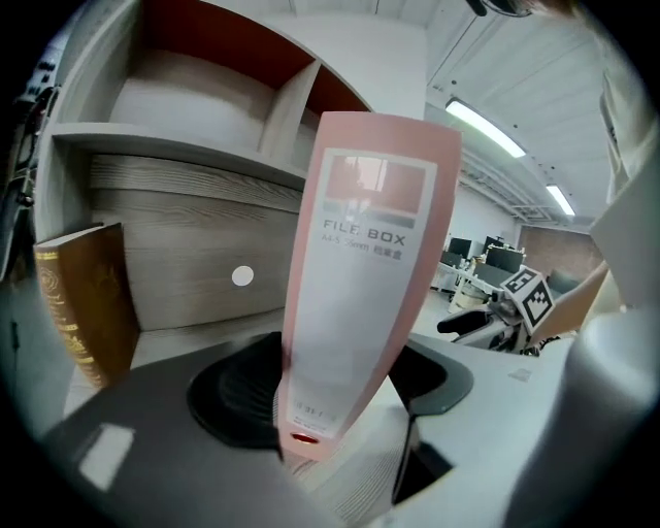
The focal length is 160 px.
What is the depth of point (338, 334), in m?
0.08
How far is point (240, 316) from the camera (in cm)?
35.1
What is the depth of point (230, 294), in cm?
31.7
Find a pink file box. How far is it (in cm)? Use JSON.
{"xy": [361, 238], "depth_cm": 6.8}
